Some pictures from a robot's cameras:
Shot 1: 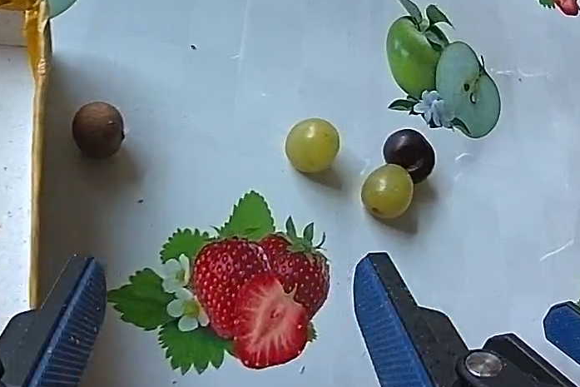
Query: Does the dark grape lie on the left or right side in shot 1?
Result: Right
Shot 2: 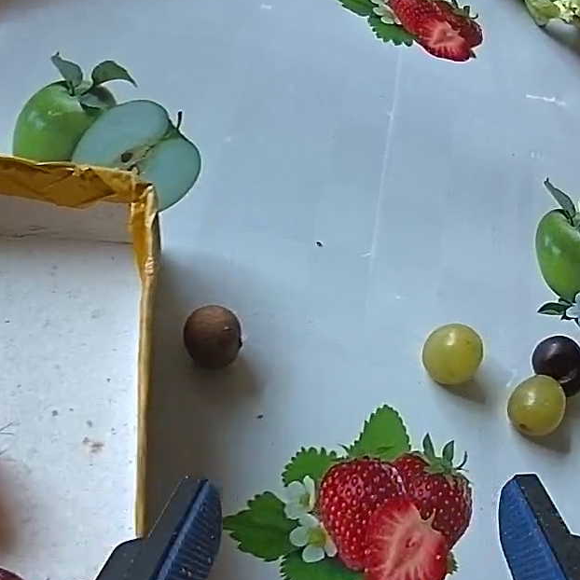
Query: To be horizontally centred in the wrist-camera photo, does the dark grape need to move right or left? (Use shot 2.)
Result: Left
